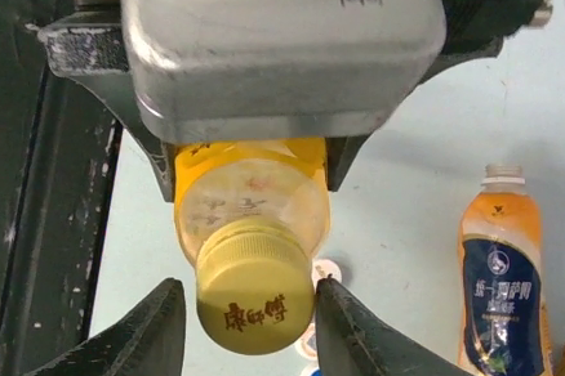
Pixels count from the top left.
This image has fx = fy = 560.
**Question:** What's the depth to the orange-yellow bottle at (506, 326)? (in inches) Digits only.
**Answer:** 15.7

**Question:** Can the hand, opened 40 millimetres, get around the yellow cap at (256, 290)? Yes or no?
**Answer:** yes

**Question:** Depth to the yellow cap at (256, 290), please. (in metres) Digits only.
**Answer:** 0.134

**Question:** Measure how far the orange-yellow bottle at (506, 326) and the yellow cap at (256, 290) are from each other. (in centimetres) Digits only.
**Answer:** 32.7

